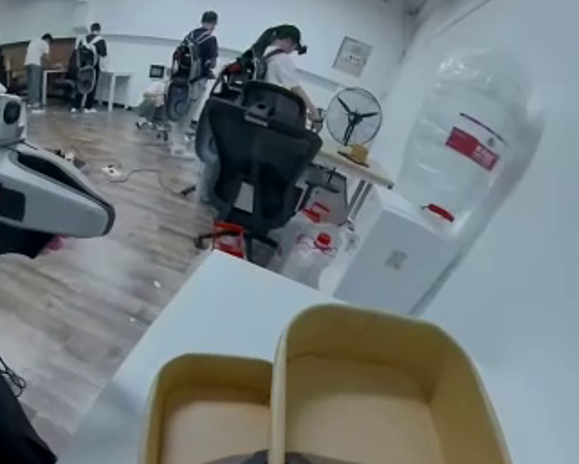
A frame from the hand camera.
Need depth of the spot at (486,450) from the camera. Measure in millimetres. The camera is 98 millimetres from the spot at (486,450).
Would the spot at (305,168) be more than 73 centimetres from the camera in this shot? Yes
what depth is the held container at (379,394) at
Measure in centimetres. Looks like 13.1 centimetres.
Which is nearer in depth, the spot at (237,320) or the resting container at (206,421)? The resting container at (206,421) is closer to the camera.
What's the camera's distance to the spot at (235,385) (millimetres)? 210 millimetres, roughly.
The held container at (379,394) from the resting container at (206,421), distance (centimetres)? About 14.2 centimetres, straight-line.
